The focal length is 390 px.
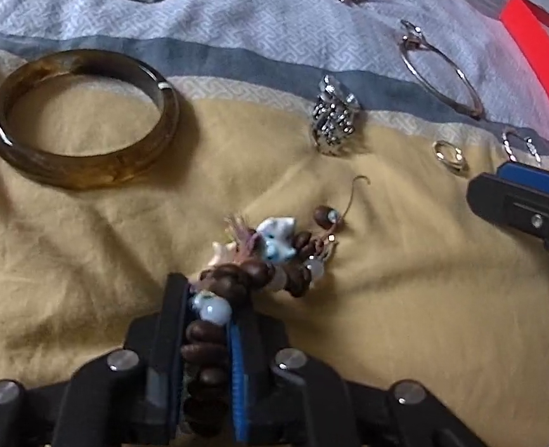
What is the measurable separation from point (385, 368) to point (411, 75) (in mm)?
163

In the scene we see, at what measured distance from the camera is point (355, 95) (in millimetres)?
182

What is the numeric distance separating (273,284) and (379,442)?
0.059m

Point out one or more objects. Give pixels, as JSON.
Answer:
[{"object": "brown beaded bracelet", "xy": [264, 256]}, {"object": "dark amber bangle", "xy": [85, 119]}]

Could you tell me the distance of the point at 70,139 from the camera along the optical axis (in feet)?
0.407

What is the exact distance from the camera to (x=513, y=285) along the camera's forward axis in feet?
0.480

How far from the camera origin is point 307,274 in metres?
0.121

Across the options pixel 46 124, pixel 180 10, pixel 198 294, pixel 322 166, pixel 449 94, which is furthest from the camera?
pixel 449 94

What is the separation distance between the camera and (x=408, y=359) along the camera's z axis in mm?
119

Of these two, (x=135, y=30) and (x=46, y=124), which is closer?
(x=46, y=124)

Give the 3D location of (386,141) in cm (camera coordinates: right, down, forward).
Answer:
(5.2, -3.6, 17.0)

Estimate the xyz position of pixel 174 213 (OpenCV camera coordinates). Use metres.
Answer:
(-0.032, -0.003, 0.121)

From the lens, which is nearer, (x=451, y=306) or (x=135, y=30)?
(x=451, y=306)

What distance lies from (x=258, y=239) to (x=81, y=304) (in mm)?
57

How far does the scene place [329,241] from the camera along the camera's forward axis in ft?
0.436

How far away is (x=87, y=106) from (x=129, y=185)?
4.3 cm

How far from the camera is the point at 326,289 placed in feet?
0.405

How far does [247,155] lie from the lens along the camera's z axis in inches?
5.68
